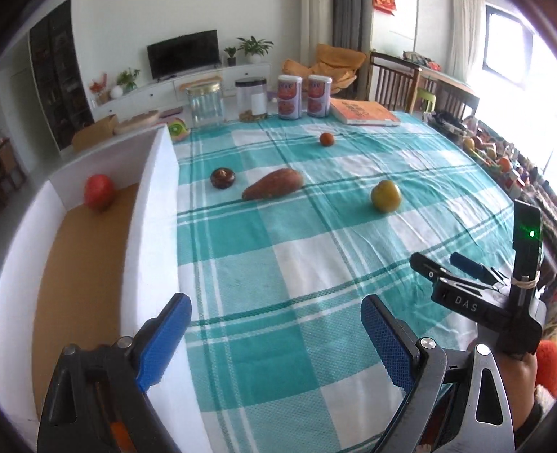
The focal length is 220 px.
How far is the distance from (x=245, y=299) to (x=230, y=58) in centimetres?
288.8

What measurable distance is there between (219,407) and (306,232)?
0.233m

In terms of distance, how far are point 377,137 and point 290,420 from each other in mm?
587

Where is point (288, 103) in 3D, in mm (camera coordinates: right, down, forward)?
(28, -320, 518)

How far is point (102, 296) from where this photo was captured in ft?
0.705

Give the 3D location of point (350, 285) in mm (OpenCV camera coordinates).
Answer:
(83, 67, 239)

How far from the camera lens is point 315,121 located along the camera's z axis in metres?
0.549

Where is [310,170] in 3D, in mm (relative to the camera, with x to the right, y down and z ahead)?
(58, -101, 390)

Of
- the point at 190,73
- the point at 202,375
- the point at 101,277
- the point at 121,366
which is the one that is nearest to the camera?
the point at 121,366

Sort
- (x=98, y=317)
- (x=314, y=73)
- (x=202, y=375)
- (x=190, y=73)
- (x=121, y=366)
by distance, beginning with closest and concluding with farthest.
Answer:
(x=121, y=366), (x=202, y=375), (x=98, y=317), (x=314, y=73), (x=190, y=73)

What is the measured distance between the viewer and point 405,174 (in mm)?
394

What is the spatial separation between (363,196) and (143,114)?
2.844 m

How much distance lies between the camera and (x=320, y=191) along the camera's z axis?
346mm

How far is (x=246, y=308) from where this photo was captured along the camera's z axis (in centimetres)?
22.4

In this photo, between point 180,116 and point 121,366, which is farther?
point 180,116

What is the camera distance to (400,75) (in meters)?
1.511

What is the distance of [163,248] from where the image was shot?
0.214 metres

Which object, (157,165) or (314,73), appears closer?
(157,165)

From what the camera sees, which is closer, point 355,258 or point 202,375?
point 202,375

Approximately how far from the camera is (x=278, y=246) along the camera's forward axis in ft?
0.910

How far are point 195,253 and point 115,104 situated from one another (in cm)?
295.0

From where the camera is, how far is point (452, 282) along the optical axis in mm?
139

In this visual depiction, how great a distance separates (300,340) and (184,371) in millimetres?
117
